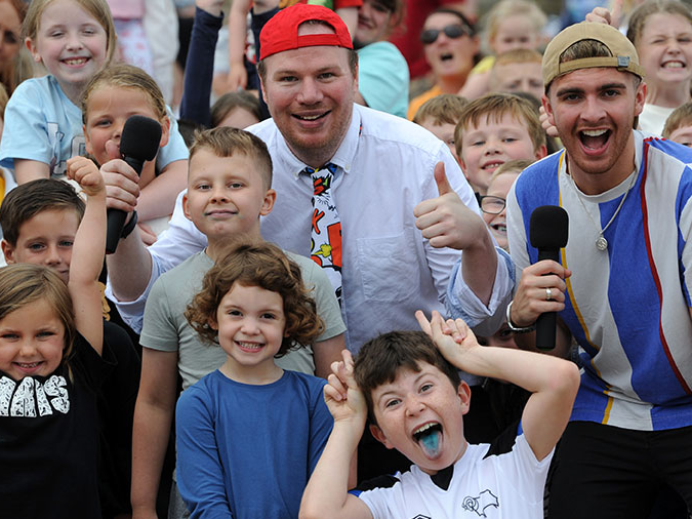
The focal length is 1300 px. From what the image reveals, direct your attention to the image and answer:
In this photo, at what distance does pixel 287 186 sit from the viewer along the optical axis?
188 inches

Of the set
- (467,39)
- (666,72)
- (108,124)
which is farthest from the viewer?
(467,39)

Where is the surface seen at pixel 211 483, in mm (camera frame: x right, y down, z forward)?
(-418, 699, 4072)

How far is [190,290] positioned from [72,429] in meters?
0.59

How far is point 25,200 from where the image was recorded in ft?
15.5

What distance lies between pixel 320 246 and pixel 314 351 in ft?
1.55

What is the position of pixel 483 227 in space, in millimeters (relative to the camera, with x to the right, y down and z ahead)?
(446, -105, 4192)

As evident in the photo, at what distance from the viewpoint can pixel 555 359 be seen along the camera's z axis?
3855 millimetres

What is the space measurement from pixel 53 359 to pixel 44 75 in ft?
6.39

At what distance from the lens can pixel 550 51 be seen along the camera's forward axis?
4.28 m

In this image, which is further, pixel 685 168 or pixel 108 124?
pixel 108 124

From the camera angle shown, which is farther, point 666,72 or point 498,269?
point 666,72

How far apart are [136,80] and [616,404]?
7.21 ft

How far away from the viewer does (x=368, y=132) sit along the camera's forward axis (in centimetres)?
482

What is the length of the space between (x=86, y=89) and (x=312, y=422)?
1.76 metres

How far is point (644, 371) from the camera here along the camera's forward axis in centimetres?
426

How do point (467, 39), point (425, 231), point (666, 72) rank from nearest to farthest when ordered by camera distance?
point (425, 231) → point (666, 72) → point (467, 39)

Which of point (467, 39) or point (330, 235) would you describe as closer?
point (330, 235)

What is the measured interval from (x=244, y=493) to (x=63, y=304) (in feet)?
2.92

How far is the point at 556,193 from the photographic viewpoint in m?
4.35

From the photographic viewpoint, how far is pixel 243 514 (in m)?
4.07

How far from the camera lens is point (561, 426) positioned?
3899mm

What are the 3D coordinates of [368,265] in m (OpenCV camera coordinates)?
(0.08, 0.02, 4.71)
